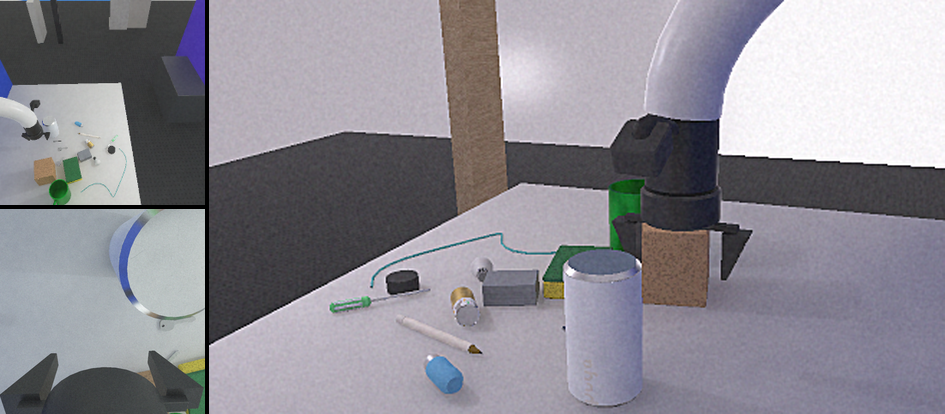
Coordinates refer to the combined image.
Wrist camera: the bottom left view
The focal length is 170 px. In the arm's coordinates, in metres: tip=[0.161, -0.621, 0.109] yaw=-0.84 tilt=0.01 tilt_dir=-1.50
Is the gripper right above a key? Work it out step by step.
Key: pixel (171, 323)
Going straight down, the gripper lands at: (102, 317)
Error right in the image ≈ 0.095 m
Error up in the image ≈ -0.010 m
Image right, in the arm's axes = (cos(yaw), sin(yaw)) = (cos(-0.84), sin(-0.84)) = (0.667, -0.745)
Image up, in the arm's axes = (-sin(yaw), cos(yaw)) = (0.745, 0.667)
Move = error right × image right + error up × image up = 0.095 × (0.667, -0.745) + (-0.010) × (0.745, 0.667) = (0.056, -0.077) m
Goal = tip + move = (0.161, -0.621) + (0.056, -0.077) = (0.217, -0.698) m
Distance to move = √(0.056² + (-0.077)²) = 0.095 m
Lined up (within 0.02 m)? 0.095 ≥ 0.02, so no
